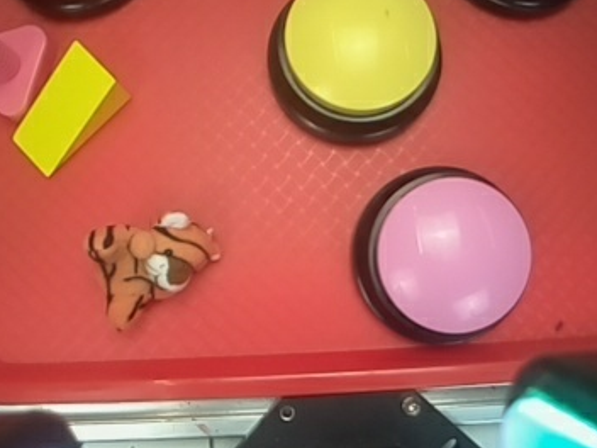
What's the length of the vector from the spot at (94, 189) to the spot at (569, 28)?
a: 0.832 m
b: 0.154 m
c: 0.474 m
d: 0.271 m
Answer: d
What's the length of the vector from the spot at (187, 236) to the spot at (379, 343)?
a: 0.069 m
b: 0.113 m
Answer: b
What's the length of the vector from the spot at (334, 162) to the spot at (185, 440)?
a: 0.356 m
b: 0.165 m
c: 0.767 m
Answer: b
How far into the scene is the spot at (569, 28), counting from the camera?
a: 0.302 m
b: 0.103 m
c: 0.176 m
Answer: a
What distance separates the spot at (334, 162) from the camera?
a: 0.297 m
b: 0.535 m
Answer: a
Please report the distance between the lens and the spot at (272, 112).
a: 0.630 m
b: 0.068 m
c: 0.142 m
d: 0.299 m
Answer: d
